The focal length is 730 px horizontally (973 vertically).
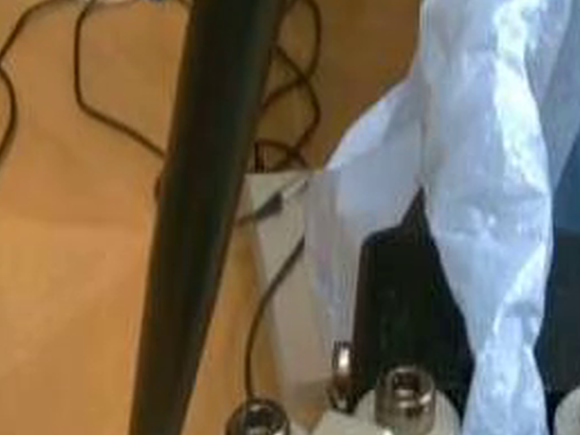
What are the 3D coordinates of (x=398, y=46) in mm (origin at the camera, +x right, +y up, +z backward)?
(195, 225, -1269)

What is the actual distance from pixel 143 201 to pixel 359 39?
1.513ft

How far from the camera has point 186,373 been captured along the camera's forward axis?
0.503 m

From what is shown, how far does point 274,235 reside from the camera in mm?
943

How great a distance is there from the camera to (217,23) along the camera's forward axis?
366 mm

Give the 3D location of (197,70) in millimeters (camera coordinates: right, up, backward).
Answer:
(-44, 56, -383)

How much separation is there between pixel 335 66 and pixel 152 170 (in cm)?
34.6

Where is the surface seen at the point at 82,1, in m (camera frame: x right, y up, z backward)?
(-0.306, 0.247, -1.176)

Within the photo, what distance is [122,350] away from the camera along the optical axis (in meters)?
0.877

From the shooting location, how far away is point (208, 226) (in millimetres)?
435

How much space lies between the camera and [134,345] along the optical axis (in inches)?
34.78

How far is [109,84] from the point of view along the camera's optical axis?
1.096m

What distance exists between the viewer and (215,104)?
392 mm

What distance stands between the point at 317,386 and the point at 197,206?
0.454 meters

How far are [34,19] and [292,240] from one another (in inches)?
19.10

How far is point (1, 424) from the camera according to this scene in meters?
0.813
